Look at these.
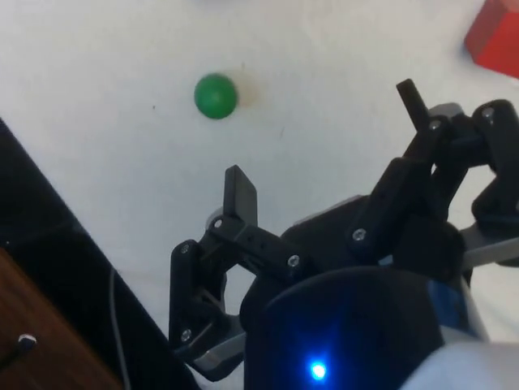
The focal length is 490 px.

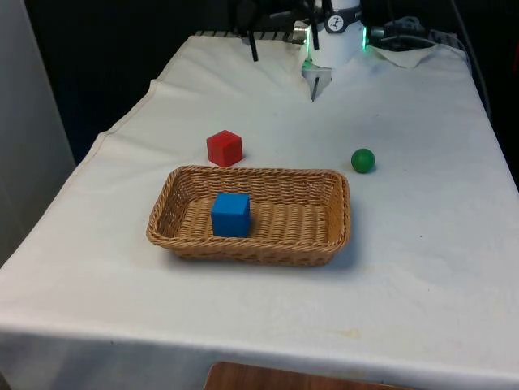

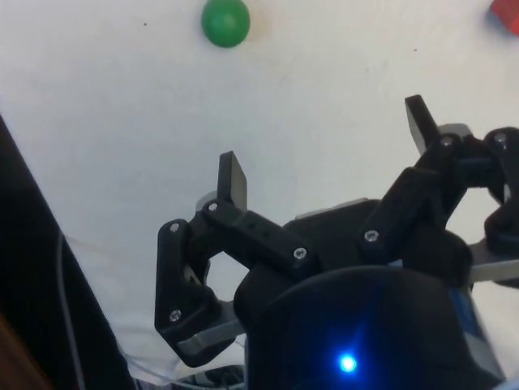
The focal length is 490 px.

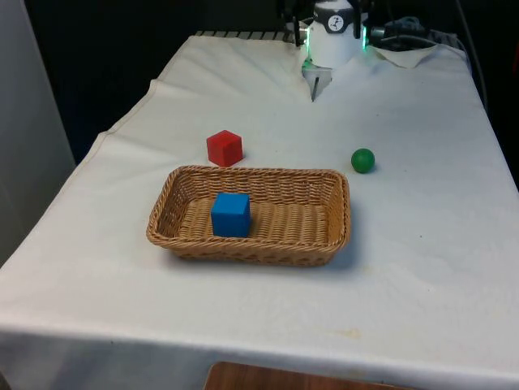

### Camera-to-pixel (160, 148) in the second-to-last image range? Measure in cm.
55.7 centimetres, roughly.

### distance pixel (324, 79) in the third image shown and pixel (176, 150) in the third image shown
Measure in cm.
About 18.4 centimetres, straight-line.

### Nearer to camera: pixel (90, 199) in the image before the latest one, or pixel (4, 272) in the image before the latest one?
Pixel (90, 199) in the image before the latest one is the nearer one.

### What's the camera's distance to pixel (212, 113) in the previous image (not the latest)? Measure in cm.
I'd say 52.5 centimetres.

